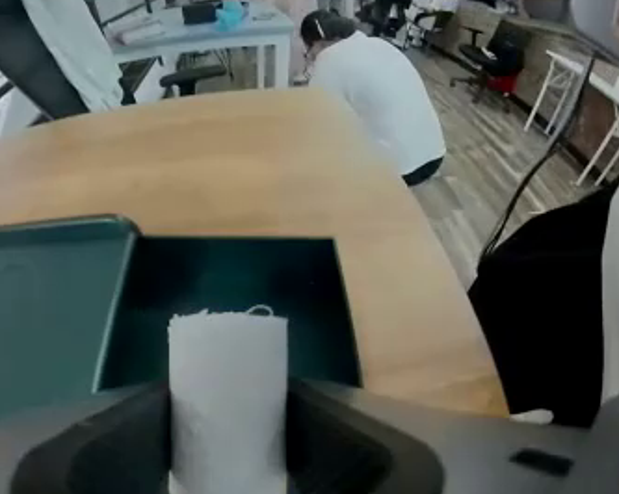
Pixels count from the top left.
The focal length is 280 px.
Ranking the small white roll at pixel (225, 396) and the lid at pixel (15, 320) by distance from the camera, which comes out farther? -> The lid
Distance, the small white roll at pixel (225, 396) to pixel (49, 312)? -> 123 millimetres
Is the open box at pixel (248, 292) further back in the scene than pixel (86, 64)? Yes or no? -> No
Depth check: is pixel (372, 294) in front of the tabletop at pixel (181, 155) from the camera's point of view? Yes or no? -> Yes
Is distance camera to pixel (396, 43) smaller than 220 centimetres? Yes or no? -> No
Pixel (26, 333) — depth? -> 97 millimetres
